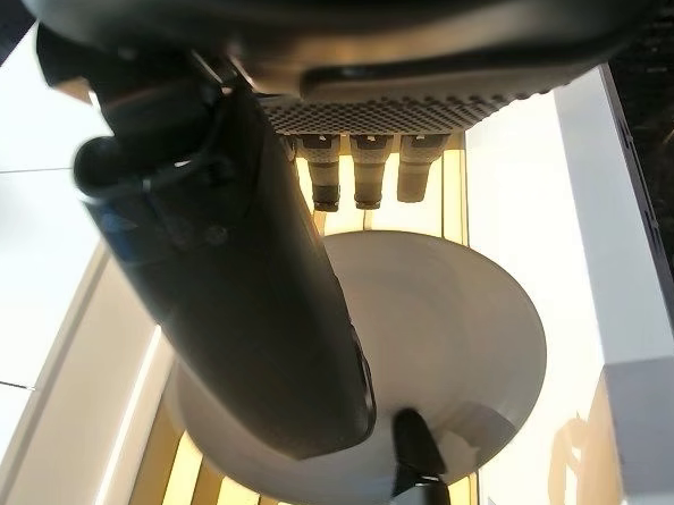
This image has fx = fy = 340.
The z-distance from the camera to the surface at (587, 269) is 225 mm.
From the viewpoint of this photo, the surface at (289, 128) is 87 mm away.
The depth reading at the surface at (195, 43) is 49 mm.
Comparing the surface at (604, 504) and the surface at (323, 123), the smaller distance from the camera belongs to the surface at (323, 123).
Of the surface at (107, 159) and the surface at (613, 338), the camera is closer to the surface at (107, 159).
